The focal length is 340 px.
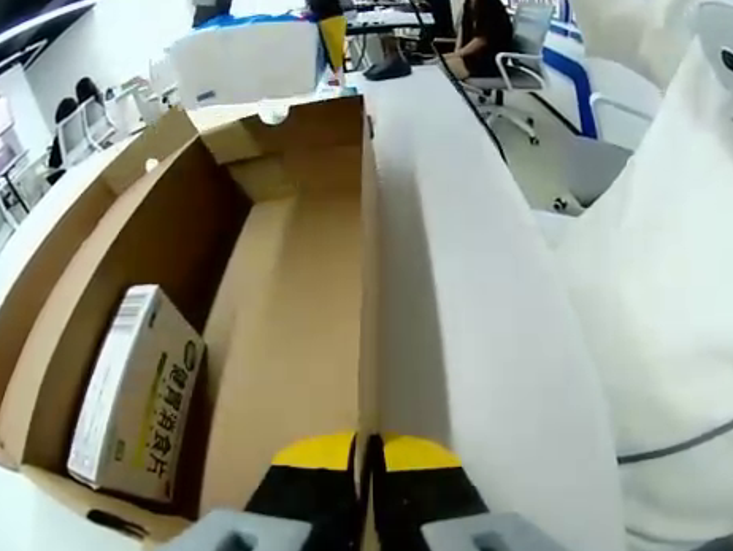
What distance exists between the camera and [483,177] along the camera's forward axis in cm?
30.7

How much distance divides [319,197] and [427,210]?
99 millimetres

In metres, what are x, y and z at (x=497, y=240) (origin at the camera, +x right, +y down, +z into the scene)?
(0.103, -0.028, 0.248)

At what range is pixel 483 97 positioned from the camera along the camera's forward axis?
198.4cm

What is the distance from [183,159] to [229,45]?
109 millimetres

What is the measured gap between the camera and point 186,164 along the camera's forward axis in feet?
0.77

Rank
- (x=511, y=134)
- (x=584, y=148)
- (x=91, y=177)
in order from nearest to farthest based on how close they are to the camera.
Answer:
(x=91, y=177), (x=584, y=148), (x=511, y=134)

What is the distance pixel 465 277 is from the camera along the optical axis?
228mm

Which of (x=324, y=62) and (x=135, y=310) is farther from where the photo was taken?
(x=324, y=62)

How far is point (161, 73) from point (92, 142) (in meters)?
1.25

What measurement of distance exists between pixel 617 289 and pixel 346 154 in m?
0.24

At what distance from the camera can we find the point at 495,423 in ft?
0.52

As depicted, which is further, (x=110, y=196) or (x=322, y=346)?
(x=110, y=196)

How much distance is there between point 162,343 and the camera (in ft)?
0.53

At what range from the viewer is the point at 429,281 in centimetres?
23.0

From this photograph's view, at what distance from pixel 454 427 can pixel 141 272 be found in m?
0.21

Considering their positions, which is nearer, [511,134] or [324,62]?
[324,62]

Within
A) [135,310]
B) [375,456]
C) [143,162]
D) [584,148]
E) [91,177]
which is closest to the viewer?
[375,456]

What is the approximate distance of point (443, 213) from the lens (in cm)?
27.7

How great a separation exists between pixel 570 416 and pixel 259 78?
0.894 feet

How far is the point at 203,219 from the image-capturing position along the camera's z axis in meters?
0.26

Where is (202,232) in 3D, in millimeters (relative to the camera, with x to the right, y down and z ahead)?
(-136, -37, 254)

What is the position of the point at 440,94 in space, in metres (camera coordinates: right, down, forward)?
(0.123, -0.298, 0.485)
